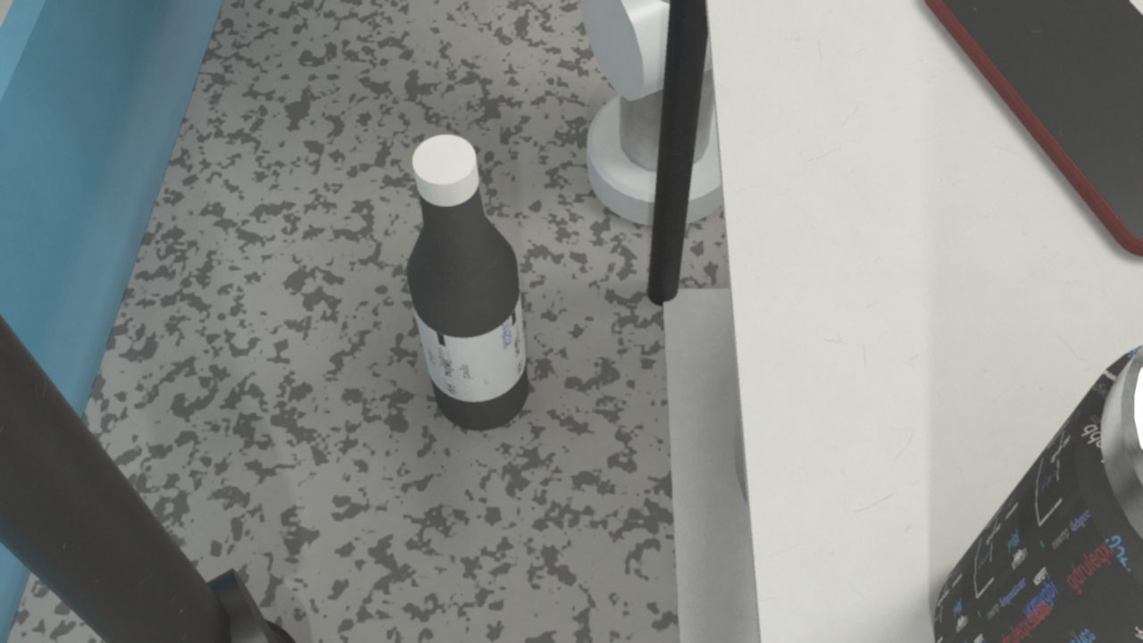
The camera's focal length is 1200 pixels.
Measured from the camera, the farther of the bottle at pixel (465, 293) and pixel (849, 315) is the bottle at pixel (465, 293).
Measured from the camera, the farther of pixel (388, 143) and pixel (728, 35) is pixel (388, 143).
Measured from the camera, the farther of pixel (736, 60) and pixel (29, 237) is pixel (29, 237).
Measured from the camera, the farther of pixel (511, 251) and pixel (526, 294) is pixel (526, 294).
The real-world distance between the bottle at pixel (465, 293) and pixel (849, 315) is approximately 25.3 centimetres.
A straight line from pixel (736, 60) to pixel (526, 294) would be 34.4 centimetres long.
